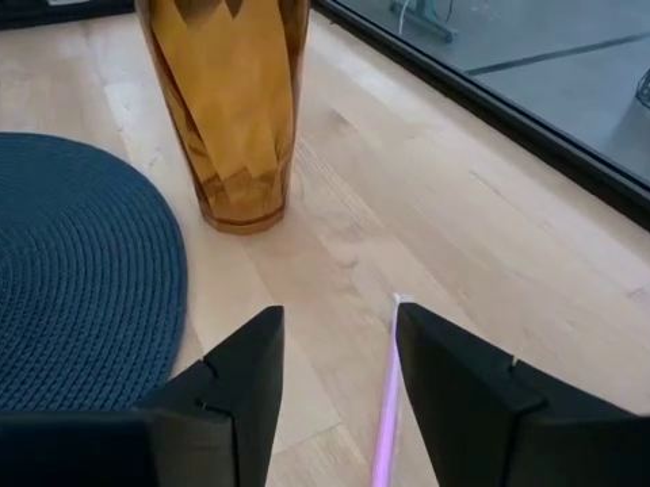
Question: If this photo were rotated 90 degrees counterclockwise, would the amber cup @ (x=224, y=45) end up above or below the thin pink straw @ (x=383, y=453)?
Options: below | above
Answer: below

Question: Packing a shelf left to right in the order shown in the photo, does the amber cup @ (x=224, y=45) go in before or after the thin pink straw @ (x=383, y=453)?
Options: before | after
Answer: before

